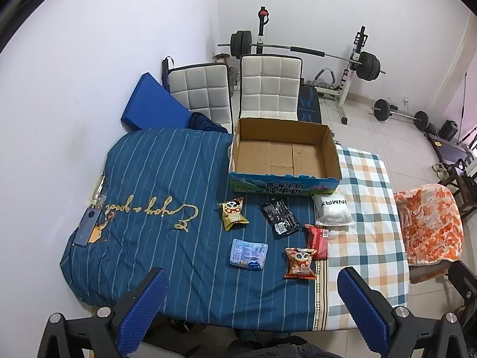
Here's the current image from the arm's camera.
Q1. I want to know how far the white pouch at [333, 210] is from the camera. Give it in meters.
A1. 0.580 meters

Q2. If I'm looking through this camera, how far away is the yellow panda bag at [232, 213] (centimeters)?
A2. 59.5 centimeters

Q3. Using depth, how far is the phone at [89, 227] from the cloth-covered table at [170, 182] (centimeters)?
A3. 35.3 centimeters

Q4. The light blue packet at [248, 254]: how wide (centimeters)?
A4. 9.7 centimeters

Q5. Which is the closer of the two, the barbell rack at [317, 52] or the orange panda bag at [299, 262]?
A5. the orange panda bag

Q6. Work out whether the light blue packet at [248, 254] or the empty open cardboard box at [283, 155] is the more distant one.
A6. the empty open cardboard box

